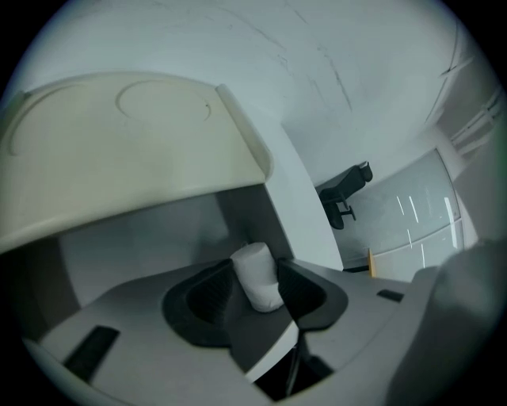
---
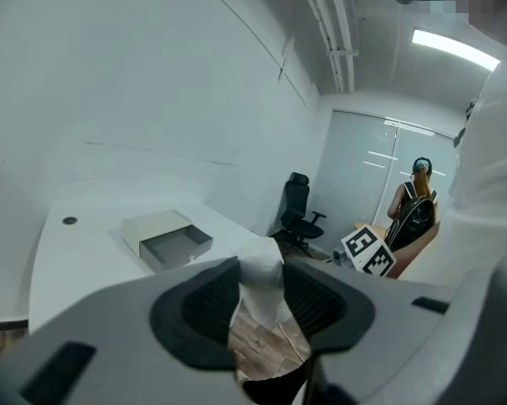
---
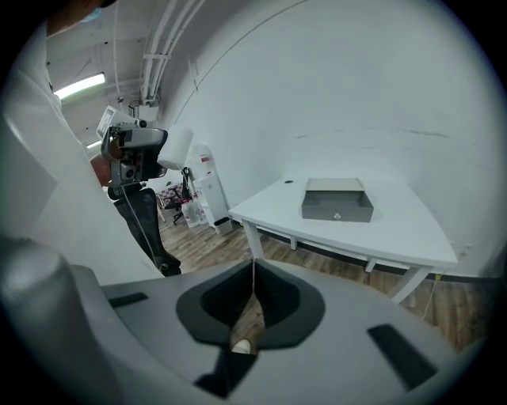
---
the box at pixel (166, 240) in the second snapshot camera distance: 0.499 m
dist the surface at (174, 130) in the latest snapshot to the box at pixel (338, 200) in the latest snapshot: 0.534 m
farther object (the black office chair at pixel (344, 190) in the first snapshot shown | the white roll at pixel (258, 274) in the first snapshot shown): the black office chair
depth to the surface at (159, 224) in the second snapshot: 0.492 m
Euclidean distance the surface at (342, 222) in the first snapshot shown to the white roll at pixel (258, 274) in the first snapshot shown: 1.960 m
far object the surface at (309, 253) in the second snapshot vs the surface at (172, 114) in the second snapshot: the surface at (309, 253) in the second snapshot
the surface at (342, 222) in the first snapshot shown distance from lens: 1.543 m
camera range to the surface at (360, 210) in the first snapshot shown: 1.560 m
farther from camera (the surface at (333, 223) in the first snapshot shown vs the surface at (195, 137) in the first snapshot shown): the surface at (333, 223) in the first snapshot shown
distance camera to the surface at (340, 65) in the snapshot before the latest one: 1.353 m
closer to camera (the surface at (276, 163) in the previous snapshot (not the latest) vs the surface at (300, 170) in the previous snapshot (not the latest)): the surface at (276, 163) in the previous snapshot (not the latest)
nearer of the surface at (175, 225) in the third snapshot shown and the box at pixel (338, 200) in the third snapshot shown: the box at pixel (338, 200) in the third snapshot shown
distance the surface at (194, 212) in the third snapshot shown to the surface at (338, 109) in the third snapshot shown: 2.082 m
